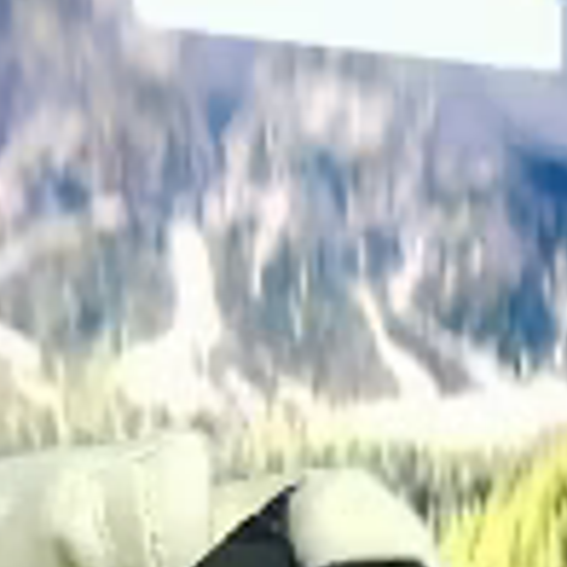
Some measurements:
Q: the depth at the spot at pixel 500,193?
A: Estimated at 89.0 cm.
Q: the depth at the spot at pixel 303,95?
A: Estimated at 90.9 cm.
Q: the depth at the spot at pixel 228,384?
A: Estimated at 78.0 cm.
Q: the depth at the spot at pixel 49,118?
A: Estimated at 86.5 cm.
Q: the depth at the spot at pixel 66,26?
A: Estimated at 90.7 cm.
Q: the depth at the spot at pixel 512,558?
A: Estimated at 74.3 cm.
